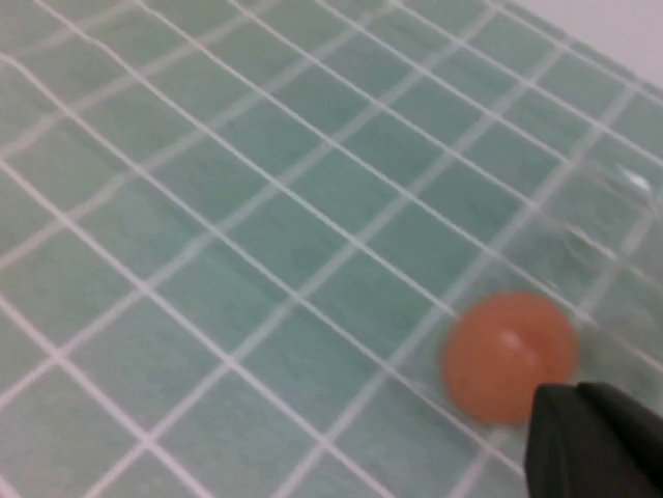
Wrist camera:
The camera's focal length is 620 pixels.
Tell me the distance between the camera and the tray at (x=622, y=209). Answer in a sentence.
Relative to the camera, the tray at (x=622, y=209) sits at a depth of 31.3cm.
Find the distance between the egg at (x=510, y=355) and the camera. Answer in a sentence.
In this image, the depth of the egg at (x=510, y=355) is roughly 22.7cm.
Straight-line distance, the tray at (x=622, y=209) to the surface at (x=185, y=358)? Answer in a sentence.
The tray at (x=622, y=209) and the surface at (x=185, y=358) sit about 22.3cm from each other.
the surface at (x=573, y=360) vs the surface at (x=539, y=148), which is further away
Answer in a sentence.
Comparing the surface at (x=573, y=360) with the surface at (x=539, y=148), the object at greater depth is the surface at (x=539, y=148).
